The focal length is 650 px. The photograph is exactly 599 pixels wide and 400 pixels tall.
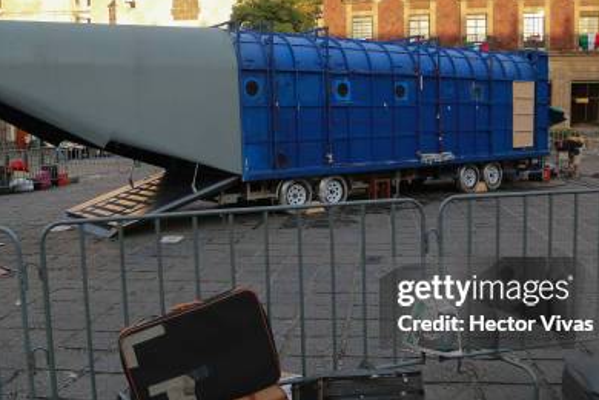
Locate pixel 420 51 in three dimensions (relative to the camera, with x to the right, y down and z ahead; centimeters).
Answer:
(245, -302, 1314)

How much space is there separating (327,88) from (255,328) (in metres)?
8.75

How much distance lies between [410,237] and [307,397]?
4.82 m

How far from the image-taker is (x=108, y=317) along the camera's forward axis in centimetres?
571

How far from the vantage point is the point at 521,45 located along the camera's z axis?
41.7 meters

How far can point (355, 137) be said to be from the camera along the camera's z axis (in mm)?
12083

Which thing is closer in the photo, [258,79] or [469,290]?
[469,290]

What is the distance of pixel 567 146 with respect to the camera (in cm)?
1791

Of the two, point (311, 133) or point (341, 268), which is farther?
point (311, 133)

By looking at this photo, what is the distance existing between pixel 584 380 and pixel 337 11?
135 feet

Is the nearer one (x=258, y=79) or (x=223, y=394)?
(x=223, y=394)

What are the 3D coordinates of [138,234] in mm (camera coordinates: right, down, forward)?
(-2564, 551, 10296)

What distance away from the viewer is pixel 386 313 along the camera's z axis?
4706 mm

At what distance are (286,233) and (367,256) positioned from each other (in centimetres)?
212

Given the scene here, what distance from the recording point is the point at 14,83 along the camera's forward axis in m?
8.59

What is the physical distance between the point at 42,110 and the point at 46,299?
20.0ft

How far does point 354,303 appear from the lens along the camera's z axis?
587 centimetres

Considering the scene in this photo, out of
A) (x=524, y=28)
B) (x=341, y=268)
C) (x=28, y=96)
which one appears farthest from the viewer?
(x=524, y=28)

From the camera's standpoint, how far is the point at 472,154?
14118 mm

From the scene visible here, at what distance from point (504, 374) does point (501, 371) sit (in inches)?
1.9

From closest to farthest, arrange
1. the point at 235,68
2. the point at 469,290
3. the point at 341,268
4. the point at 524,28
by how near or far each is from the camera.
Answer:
1. the point at 469,290
2. the point at 341,268
3. the point at 235,68
4. the point at 524,28

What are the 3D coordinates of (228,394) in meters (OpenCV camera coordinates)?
(-0.36, 0.97, 3.23)

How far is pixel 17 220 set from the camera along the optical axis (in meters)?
11.8
